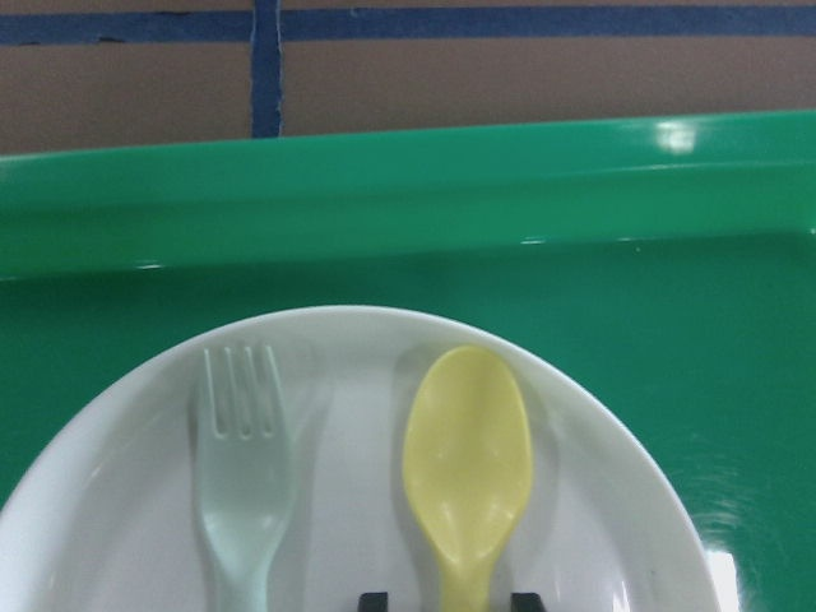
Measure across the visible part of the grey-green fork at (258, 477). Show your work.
Actual span ~ 2.6 cm
Endpoints: (194, 477), (295, 477)
Span in the image = 295 - 194 = 101 px
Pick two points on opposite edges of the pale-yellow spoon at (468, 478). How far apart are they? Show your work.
Actual span ~ 3.4 cm
Endpoints: (402, 478), (532, 478)
Span in the image = 532 - 402 = 130 px
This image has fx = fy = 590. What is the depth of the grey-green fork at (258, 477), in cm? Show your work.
Depth = focal length * actual span / span in the image = 590 * 2.6 / 101 = 15.2 cm
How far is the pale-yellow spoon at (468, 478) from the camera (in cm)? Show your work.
Depth = focal length * actual span / span in the image = 590 * 3.4 / 130 = 15.4 cm
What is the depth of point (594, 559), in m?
0.16
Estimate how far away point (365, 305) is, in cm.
17.4
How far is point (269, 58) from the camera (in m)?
0.18
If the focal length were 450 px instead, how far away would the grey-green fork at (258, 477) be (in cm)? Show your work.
Depth = focal length * actual span / span in the image = 450 * 2.6 / 101 = 11.6 cm
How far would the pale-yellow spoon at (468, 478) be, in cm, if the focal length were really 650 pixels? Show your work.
Depth = focal length * actual span / span in the image = 650 * 3.4 / 130 = 17.0 cm
